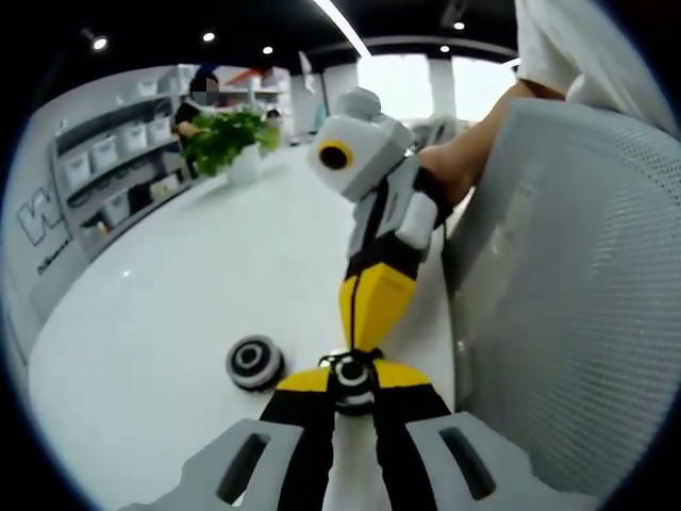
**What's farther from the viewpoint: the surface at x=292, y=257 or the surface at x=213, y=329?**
The surface at x=292, y=257.

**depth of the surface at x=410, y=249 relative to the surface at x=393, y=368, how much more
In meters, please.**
About 0.029 m.

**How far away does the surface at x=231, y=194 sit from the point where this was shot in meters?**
About 0.621 m.

